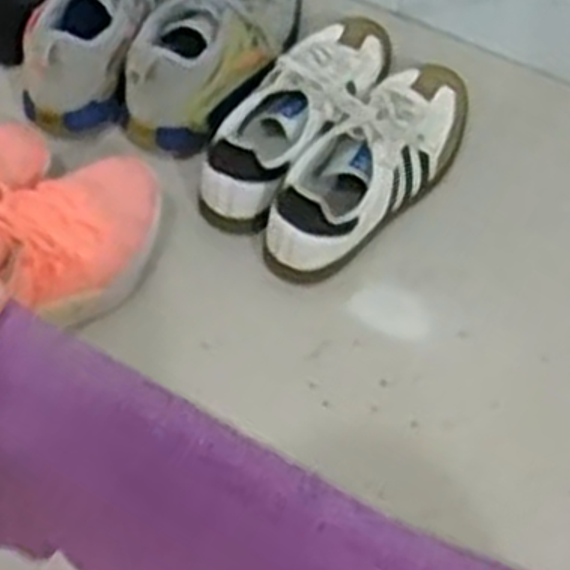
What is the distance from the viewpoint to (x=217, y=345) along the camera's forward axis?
3.766 ft

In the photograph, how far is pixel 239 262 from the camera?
1183 millimetres

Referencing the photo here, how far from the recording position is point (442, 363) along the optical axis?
1152mm

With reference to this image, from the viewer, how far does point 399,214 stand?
49.09 inches

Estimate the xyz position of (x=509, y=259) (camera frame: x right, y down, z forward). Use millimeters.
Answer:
(228, -26, 1228)

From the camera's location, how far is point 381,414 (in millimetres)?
1111

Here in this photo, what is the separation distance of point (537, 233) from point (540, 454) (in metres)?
0.259

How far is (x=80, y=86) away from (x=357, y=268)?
1.106 ft

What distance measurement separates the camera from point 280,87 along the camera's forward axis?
4.063 feet

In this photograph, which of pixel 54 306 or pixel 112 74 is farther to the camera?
pixel 112 74

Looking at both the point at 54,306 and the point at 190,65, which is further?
the point at 190,65

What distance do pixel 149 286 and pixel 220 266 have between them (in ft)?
0.236

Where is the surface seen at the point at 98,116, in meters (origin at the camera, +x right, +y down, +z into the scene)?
(-0.197, -0.177, 1.271)

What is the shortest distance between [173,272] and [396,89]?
31.7cm

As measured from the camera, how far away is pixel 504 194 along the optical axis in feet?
4.199

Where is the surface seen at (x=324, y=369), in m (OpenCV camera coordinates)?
(0.037, 0.080, 1.134)

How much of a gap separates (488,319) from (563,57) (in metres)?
0.364

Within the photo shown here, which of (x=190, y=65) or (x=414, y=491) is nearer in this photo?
(x=414, y=491)

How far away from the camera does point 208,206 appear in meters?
1.189

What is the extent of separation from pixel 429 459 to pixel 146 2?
56.0 centimetres

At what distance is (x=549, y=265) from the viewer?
1.231m
